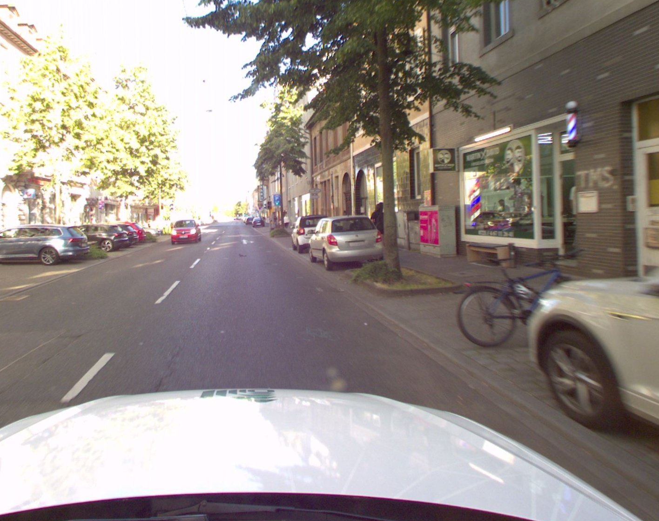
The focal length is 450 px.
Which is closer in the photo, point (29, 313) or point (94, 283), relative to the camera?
point (29, 313)

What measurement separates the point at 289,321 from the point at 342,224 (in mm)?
6474

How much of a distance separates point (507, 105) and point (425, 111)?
15.8 ft

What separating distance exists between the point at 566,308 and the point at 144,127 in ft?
88.6

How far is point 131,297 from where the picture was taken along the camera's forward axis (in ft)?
26.9

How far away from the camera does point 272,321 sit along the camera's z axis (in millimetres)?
6804

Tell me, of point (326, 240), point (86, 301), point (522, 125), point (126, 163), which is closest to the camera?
point (86, 301)

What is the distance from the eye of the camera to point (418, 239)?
1655 cm

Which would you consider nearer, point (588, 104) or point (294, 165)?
point (588, 104)

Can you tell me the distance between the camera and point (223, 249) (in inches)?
823

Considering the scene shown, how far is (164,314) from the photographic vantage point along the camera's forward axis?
6821mm

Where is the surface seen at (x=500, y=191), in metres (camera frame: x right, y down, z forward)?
(7.09, -3.05, 21.44)

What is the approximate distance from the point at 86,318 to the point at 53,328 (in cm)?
50

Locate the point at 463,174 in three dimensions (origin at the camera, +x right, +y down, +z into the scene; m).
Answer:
(3.69, -2.50, 14.01)

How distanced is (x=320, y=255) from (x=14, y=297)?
838 cm

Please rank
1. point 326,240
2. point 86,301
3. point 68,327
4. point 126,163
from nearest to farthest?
point 68,327, point 86,301, point 326,240, point 126,163

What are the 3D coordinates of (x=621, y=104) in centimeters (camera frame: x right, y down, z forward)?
(483, -268, 879)

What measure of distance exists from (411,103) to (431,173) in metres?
4.64

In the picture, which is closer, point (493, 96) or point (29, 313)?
point (29, 313)

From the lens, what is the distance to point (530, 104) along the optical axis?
36.0ft

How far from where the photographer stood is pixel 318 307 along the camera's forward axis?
7954 millimetres

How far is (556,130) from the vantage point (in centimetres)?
1097

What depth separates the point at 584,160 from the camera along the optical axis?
31.4 feet
